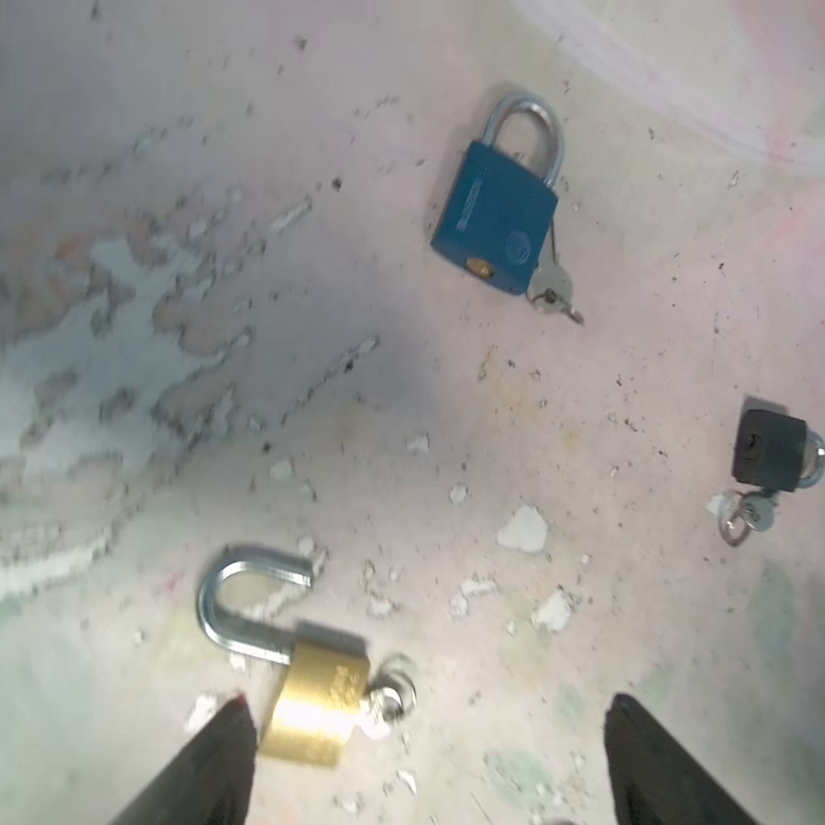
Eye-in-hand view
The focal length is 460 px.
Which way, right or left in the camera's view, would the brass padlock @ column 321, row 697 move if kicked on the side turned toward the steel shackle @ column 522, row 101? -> left
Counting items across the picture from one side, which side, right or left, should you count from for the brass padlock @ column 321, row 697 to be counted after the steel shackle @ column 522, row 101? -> right
